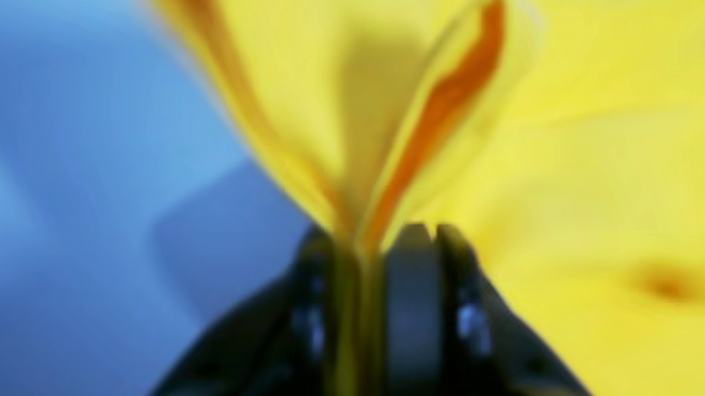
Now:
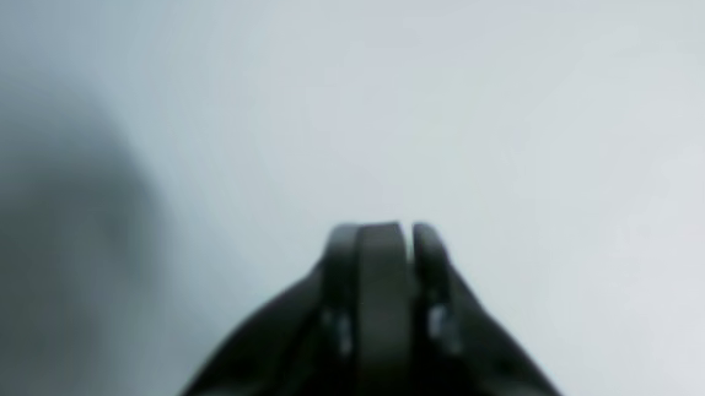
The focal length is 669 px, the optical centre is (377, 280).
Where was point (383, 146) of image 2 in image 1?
out of view
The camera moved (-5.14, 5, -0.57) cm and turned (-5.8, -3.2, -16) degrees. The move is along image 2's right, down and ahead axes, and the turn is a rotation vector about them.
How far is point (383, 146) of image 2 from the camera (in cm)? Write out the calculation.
In image 1: out of view, so can't triangulate
Estimated depth ≈ 21.8 cm
